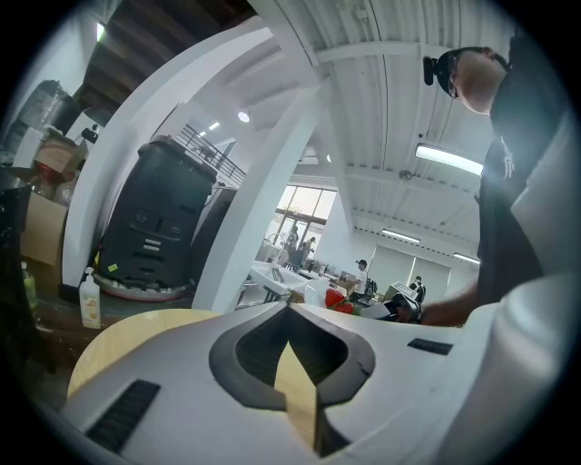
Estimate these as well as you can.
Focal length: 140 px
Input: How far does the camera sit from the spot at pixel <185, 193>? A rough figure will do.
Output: 0.7 m
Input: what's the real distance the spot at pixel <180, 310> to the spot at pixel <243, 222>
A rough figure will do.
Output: 0.5 m
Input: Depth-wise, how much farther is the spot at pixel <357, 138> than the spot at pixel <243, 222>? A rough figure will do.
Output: 0.9 m
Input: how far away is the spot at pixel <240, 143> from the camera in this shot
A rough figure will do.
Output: 5.0 m
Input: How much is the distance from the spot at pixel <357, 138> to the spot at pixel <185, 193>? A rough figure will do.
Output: 2.1 m
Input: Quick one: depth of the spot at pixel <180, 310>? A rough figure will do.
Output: 0.3 m
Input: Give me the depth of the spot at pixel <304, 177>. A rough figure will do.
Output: 5.4 m
